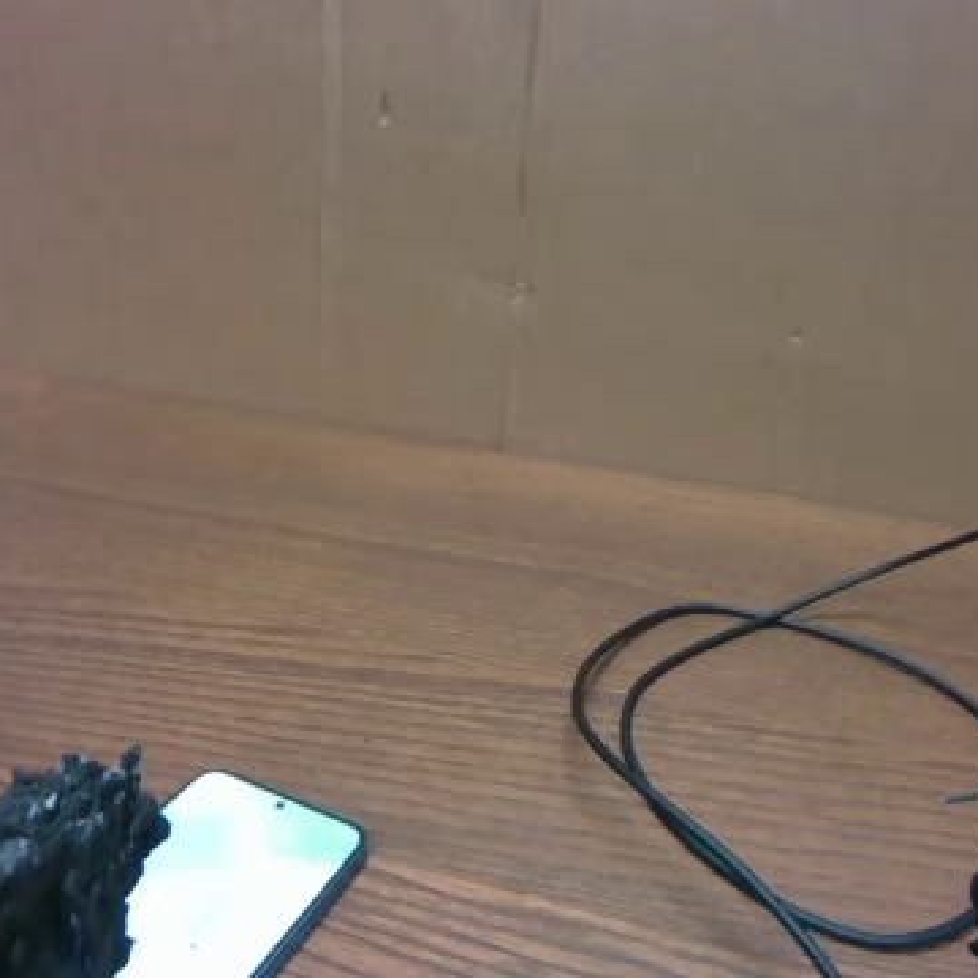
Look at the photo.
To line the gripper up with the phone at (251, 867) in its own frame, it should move 10.9cm left and 16.8cm down.
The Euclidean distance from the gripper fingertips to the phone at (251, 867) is 24.5cm.
